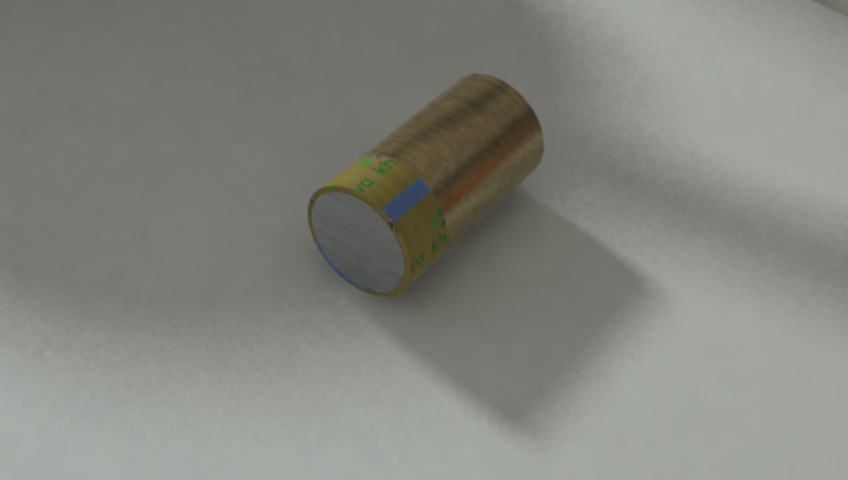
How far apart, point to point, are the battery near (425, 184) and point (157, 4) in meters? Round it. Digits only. 0.15
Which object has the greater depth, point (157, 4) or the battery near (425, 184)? point (157, 4)
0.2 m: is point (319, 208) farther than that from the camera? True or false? True.
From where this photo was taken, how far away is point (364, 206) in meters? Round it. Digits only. 0.32
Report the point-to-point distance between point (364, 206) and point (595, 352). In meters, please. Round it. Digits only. 0.07
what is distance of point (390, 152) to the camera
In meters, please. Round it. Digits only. 0.33
